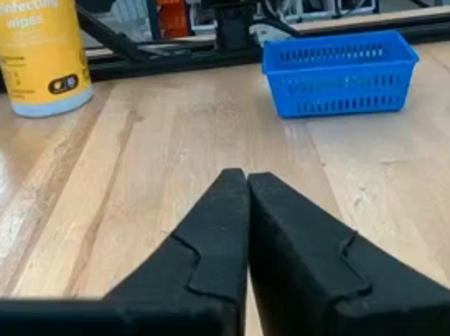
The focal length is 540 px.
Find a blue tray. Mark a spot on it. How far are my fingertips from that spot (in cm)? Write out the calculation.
Where the fingertips would meet: at (242, 194), depth ≈ 10.9 cm
Blue tray: at (340, 73), depth ≈ 51.5 cm
Ahead = object depth − fingertip depth = 51.5 − 10.9 = 40.6 cm
Right of the fingertips ≈ 13.2 cm
Down from the fingertips ≈ -4.5 cm
Distance = √(ahead² + right² + down²) = √(40.6² + 13.2² + (-4.5)²) = 42.9 cm
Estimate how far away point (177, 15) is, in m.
2.538
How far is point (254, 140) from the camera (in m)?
0.519
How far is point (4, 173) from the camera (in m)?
0.528
